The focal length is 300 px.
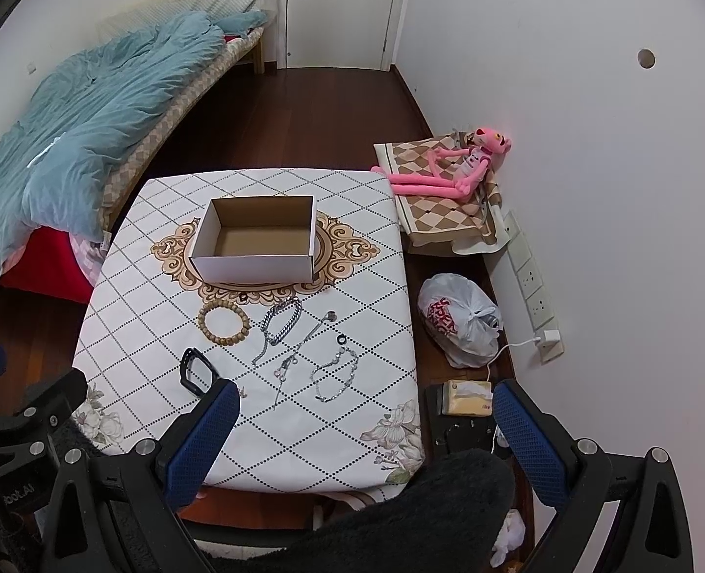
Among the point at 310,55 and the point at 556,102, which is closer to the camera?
the point at 556,102

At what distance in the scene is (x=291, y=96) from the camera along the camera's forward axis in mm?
1712

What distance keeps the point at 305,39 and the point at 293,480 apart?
269.3cm

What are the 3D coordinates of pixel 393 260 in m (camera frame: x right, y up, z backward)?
(0.068, 0.044, -0.499)

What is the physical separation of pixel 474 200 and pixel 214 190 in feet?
2.604

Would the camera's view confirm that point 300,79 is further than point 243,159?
Yes

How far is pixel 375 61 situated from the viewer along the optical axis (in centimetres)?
203.3

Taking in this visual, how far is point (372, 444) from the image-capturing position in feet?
1.146

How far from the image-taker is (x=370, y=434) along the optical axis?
0.356 metres

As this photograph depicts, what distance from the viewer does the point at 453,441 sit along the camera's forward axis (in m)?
0.720

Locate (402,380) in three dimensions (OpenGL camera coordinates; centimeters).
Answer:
(6.8, -12.8, -39.6)

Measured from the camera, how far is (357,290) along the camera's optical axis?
0.464 meters

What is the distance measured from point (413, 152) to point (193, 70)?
3.082 feet

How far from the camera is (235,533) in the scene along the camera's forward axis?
0.296 meters

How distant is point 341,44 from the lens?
1880mm

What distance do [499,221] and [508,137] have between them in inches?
10.77

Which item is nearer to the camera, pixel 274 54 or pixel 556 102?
pixel 556 102

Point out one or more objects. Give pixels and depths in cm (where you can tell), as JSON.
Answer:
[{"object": "wooden bead bracelet", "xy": [223, 322]}, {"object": "black wristband", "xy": [195, 370], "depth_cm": 37.7}, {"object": "pink plush toy", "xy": [475, 163], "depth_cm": 83.6}, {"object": "white plastic bag", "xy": [459, 324], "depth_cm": 74.4}, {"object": "small black ring", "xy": [341, 339]}, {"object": "diamond-patterned table", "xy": [137, 276], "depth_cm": 44.3}]
